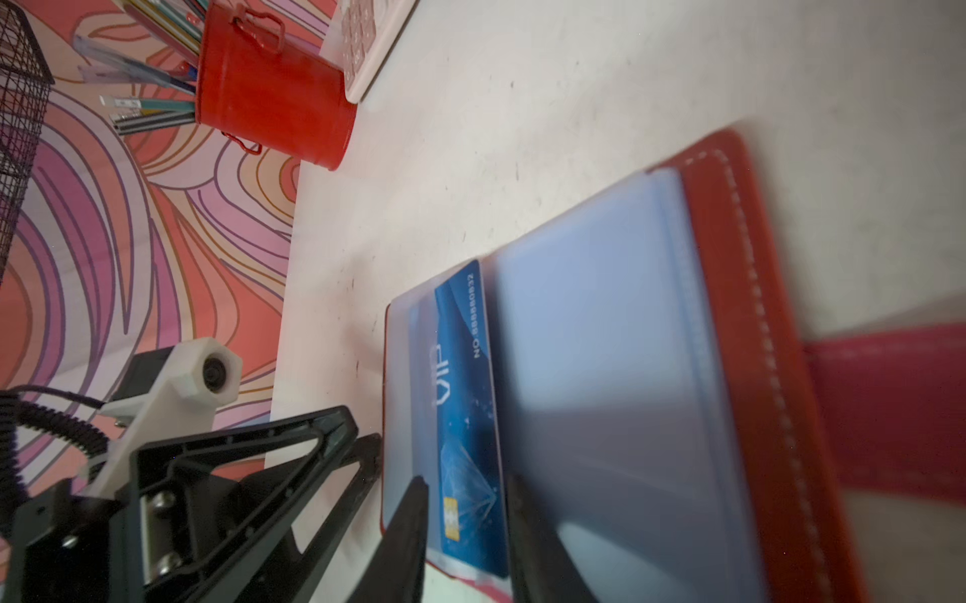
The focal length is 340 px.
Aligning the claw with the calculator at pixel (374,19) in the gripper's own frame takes 2.8 inches to the left and 5.9 inches up.
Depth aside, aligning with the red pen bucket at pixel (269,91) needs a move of 6.5 inches to the left and 4.3 inches up.
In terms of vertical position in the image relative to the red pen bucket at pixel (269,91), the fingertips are further down.
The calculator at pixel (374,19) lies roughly 11.8 inches from the fingertips.
